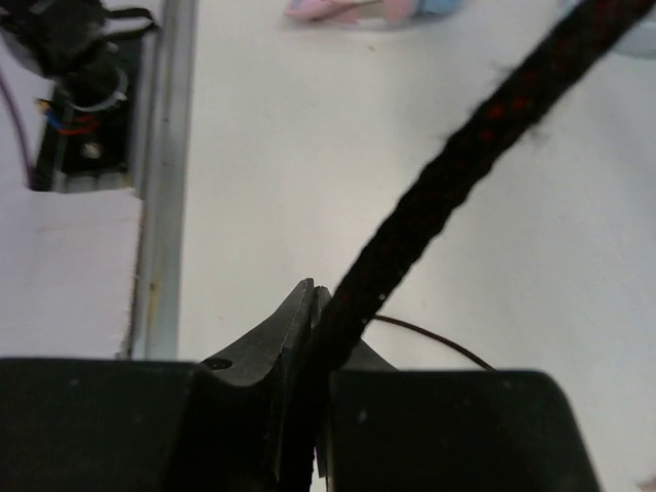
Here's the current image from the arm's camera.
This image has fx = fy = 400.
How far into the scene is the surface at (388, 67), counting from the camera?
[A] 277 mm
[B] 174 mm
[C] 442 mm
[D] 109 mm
C
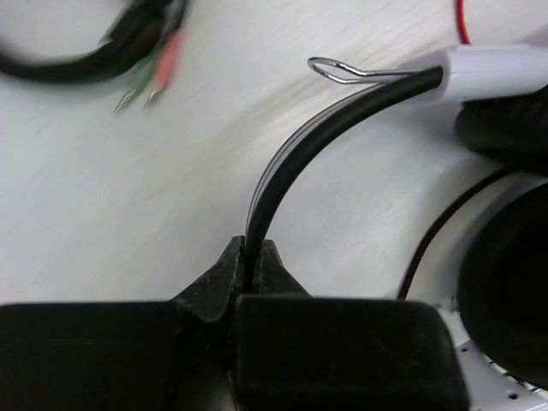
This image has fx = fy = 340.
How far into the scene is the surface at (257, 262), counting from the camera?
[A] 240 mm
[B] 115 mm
B
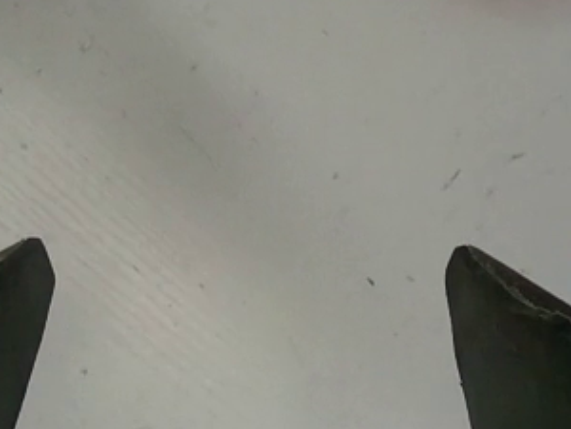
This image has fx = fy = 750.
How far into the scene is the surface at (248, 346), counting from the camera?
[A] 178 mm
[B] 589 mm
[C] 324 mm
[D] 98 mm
C
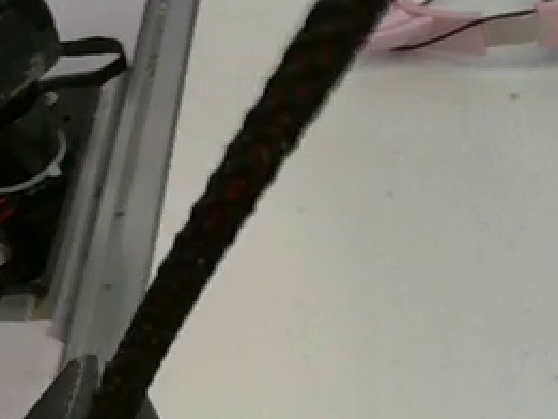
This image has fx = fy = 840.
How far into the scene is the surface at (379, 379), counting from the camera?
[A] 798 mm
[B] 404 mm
B
